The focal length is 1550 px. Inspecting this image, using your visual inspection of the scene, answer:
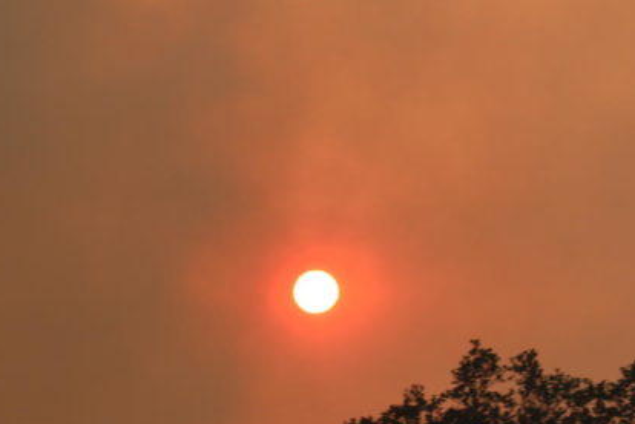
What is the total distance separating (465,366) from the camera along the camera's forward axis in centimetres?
4304

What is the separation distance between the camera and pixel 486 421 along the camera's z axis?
138 feet

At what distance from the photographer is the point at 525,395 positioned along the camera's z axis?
1681 inches

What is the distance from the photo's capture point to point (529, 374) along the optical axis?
141ft
